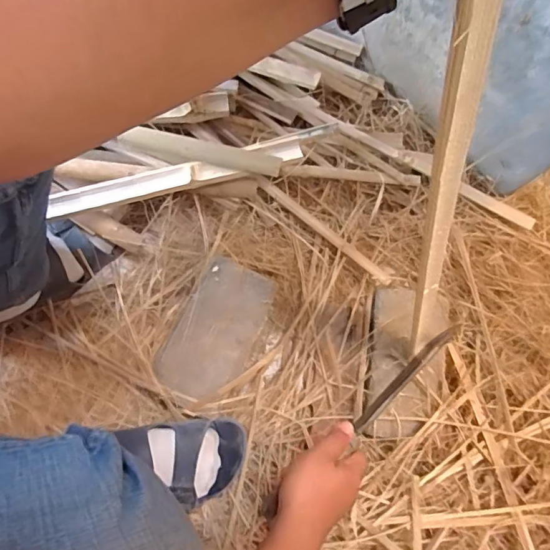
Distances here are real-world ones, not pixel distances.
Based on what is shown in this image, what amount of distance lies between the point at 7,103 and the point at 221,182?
478 mm

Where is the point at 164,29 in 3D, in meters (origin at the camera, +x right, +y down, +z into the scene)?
(-0.038, -0.085, 0.163)

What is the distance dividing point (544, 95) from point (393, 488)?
52.8 centimetres

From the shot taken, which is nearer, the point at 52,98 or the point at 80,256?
the point at 52,98

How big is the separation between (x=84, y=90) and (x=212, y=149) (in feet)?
1.543

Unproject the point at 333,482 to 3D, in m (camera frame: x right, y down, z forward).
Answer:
(0.057, 0.202, 0.459)

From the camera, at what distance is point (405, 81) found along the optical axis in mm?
731

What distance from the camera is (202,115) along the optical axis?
695 millimetres

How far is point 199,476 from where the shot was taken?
60.6cm

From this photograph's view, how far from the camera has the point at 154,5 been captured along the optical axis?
157 millimetres

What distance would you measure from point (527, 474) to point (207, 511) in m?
0.430

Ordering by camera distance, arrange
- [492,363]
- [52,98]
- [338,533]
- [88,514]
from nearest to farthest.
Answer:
[52,98], [88,514], [338,533], [492,363]

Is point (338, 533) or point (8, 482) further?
point (338, 533)

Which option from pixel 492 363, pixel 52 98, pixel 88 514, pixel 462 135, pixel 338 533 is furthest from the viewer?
pixel 492 363

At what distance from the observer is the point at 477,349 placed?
0.683 metres

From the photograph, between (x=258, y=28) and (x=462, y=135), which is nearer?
(x=258, y=28)

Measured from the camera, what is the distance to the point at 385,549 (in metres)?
0.603

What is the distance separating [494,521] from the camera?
1.970 ft

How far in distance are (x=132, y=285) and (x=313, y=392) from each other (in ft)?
0.987

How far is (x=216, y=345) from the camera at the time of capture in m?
0.651

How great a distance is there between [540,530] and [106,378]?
24.49 inches

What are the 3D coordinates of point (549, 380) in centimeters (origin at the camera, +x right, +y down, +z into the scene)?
(39.4, 15.1, 67.8)

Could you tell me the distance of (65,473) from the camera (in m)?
0.274
